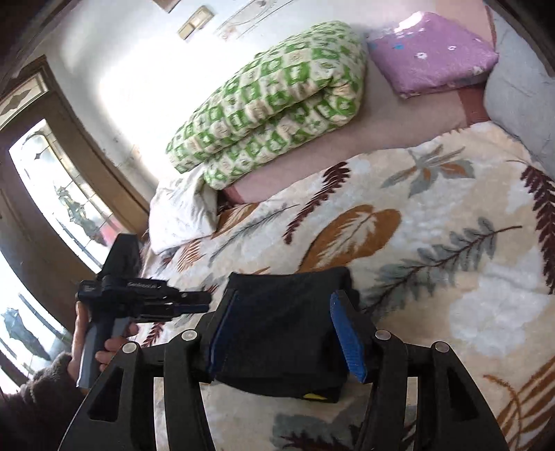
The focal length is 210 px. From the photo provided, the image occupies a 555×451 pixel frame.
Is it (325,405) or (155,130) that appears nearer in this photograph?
(325,405)

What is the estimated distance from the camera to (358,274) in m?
0.236

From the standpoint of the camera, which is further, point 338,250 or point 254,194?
point 254,194

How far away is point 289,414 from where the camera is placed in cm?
15.7

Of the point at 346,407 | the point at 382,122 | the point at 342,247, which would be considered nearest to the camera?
the point at 346,407

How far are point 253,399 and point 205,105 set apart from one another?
0.524 metres

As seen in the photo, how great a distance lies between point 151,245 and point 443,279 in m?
1.021

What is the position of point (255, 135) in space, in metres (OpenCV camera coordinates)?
(-0.060, -0.221, 0.420)

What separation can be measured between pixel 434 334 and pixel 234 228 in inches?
20.11

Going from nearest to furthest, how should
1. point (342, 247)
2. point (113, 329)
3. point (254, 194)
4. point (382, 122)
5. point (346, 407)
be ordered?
point (346, 407), point (113, 329), point (342, 247), point (382, 122), point (254, 194)

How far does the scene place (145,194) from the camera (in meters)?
1.205

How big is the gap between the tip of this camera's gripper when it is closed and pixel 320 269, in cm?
15.8

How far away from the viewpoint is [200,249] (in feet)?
1.962

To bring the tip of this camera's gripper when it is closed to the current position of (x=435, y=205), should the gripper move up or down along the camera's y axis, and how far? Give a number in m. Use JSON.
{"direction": "up", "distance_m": 0.079}

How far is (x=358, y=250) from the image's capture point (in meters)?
0.262

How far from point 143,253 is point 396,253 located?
40.47 inches

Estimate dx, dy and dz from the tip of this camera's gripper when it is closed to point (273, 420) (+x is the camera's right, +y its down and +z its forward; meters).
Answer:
(-0.011, 0.146, 0.029)

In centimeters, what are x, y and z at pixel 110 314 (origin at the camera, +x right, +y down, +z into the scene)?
(-19.5, 8.5, 17.2)

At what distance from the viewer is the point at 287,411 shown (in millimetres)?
160

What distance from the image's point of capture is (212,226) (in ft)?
1.984

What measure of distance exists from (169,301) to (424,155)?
457 millimetres

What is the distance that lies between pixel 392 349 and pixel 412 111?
432 mm

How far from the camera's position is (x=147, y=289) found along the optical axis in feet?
0.623

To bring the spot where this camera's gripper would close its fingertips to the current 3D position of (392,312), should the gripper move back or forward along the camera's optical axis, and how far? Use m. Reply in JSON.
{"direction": "forward", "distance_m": 0.050}

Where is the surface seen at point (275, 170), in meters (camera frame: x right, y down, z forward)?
(-0.018, -0.172, 0.518)

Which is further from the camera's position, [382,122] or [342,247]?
[382,122]

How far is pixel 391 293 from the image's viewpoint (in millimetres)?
194
